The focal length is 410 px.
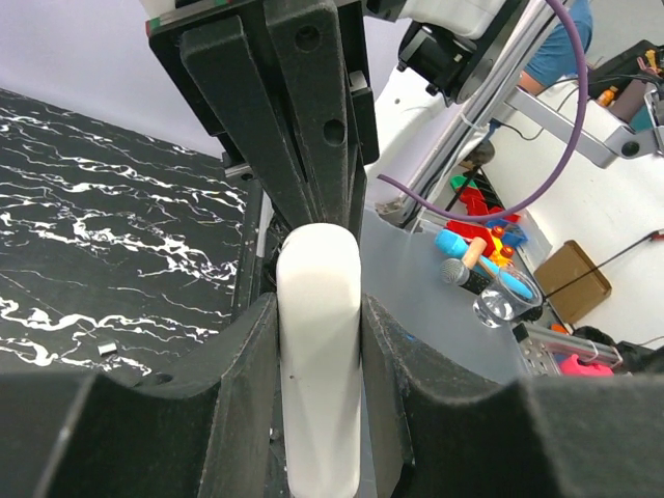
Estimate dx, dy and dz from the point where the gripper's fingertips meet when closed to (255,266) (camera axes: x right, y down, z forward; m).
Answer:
(-0.100, 0.002, 0.452)

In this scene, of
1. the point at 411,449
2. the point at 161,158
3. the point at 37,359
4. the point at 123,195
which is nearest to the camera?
the point at 411,449

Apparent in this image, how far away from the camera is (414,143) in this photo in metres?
0.78

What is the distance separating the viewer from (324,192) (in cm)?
15.4

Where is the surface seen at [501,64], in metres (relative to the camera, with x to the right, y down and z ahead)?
(0.288, -0.305, 0.655)

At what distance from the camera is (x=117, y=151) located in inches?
25.52

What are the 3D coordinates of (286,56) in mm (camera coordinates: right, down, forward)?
(-12, -62, 128)

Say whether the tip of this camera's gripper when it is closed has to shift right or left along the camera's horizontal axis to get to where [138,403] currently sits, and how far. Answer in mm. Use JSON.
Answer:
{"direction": "left", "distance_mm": 18}

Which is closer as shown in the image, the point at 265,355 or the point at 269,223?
the point at 265,355

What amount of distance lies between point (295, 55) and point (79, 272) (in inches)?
17.99

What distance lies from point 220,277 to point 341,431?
0.44 meters

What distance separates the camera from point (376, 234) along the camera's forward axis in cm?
79.5

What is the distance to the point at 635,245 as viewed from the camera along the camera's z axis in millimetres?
2128

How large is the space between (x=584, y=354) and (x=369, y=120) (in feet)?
2.70

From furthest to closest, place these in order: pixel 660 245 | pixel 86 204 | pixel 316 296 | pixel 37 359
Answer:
pixel 660 245 → pixel 86 204 → pixel 37 359 → pixel 316 296

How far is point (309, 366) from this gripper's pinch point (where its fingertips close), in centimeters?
2.4

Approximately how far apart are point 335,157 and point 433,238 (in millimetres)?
761

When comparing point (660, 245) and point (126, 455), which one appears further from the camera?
point (660, 245)

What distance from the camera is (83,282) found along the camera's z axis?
0.47 metres

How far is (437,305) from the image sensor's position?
2.362 feet

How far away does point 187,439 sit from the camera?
0.05 metres

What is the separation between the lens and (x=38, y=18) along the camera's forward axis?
606 millimetres

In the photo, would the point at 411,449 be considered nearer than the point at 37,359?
Yes

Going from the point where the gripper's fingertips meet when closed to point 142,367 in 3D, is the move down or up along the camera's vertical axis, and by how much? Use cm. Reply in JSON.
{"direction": "down", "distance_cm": 10.5}

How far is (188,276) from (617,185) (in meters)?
2.59

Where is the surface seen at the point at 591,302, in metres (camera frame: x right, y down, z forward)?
(1.479, 0.277, 2.224)

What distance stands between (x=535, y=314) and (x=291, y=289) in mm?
788
